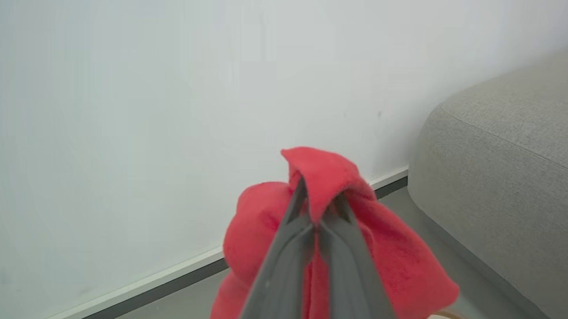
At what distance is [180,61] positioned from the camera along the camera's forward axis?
1.433 feet

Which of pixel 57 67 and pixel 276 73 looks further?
pixel 276 73

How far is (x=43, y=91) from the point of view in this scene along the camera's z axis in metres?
0.396

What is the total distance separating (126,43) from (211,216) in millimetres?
330

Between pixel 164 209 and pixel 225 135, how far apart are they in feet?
0.589

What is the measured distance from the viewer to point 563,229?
310 millimetres

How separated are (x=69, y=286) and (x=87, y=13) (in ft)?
1.544

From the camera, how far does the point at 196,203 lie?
55.0cm

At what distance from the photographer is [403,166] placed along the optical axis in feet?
2.353

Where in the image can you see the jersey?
(407,274)

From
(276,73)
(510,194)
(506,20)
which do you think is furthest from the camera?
(506,20)

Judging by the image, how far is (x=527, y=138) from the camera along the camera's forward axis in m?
0.361

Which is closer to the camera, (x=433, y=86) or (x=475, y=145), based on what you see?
(x=475, y=145)

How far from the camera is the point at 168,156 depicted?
0.493 metres

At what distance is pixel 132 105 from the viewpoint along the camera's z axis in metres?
0.441

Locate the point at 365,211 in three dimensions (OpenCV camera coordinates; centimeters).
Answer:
(3.3, 2.1, 11.0)

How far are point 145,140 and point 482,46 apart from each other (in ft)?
2.498

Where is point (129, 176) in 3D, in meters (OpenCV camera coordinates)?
(-0.253, 0.029, 0.484)
